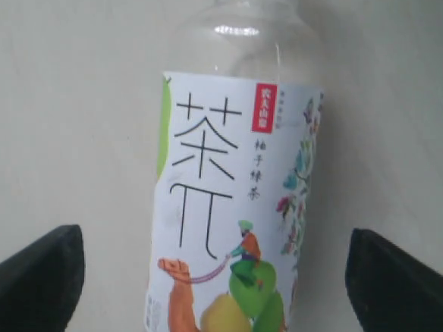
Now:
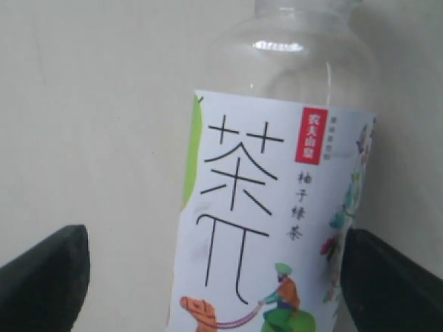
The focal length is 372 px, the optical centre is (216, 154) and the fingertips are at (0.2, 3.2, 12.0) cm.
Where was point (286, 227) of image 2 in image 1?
[247, 189]
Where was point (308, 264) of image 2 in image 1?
[266, 220]
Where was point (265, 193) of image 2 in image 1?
[228, 160]
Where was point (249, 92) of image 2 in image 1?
[211, 71]
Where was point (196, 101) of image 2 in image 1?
[164, 82]
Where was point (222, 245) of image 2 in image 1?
[193, 209]
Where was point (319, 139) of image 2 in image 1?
[271, 110]
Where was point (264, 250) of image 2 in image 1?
[229, 210]
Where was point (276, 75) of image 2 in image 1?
[236, 57]
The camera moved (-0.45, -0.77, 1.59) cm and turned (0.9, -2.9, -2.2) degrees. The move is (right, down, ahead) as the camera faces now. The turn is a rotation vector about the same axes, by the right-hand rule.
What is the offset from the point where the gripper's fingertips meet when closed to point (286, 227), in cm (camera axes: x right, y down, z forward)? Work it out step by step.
Same point in image 1: (247, 189)
Lens distortion: small
With the camera's turn undone = (247, 189) rotated by (-0.9, 2.9, 2.2) degrees = (265, 197)
Shift in y = 197 - 227 = -30 px
Pixels from centre = 197 - 154 = 43 px
Depth = (focal length * move down - pixels from centre * move ahead) / shift = (372 * (-0.77) - 43 * 1.59) / (-30) = (-286.44 - 68.37) / (-30) = -354.81 / (-30) = 11.8 cm
Right of the camera = (x - centre x) * depth / focal length = (286 - 216) * 11.8 / 372 = 2.2 cm
Down from the camera = (y - centre y) * depth / focal length = (227 - 154) * 11.8 / 372 = 2.3 cm
From the fingertips = (right, down, depth) - fingertips = (2.2, 2.3, 11.8) - (0.2, 3.2, 12.0) = (2.0, -0.9, -0.2) cm
Is that point where the fingertips would close? maybe
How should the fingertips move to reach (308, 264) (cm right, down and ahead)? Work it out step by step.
Same point in image 1: (266, 220)
Lens distortion: small
With the camera's turn undone = (266, 220) rotated by (-0.9, 2.9, 2.2) degrees = (283, 229)
Shift in y = 229 - 264 = -35 px
Pixels from centre = 229 - 154 = 75 px
Depth = (focal length * move down - pixels from centre * move ahead) / shift = (372 * (-0.77) - 75 * 1.59) / (-35) = (-286.44 - 119.25) / (-35) = -405.69 / (-35) = 11.6 cm
Right of the camera = (x - centre x) * depth / focal length = (308 - 216) * 11.6 / 372 = 2.9 cm
Down from the camera = (y - centre y) * depth / focal length = (264 - 154) * 11.6 / 372 = 3.4 cm
From the fingertips = (right, down, depth) - fingertips = (2.9, 3.4, 11.6) - (0.2, 3.2, 12.0) = (2.7, 0.2, -0.4) cm
Is that point where the fingertips would close? maybe
